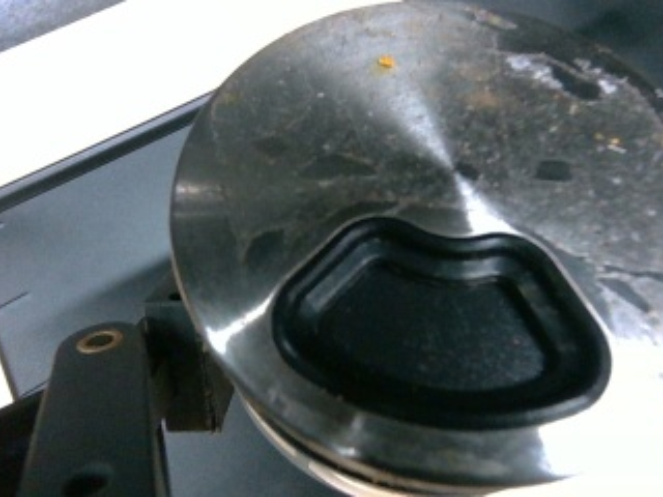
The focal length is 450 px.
### What distance is the steel lid near (454, 208) from the camera at?
2.7 in

### what is distance of pixel (394, 201) to the camera
2.8 in

### Pixel (376, 106) is less than 2.1 in from camera, true? Return a boolean.
False

### Measure the steel lid near (454, 208) to pixel (376, 106), straight line.
0.9 in

### does pixel (456, 228) sit further than 1 in away from the lens
Return a boolean.
True

### how far away is pixel (533, 280) from the camera in this shot
2.6 in

### For this image, determine the depth of pixel (311, 216).
2.8 in

### how far away is pixel (311, 216) from pixel (110, 351)
1.6 in

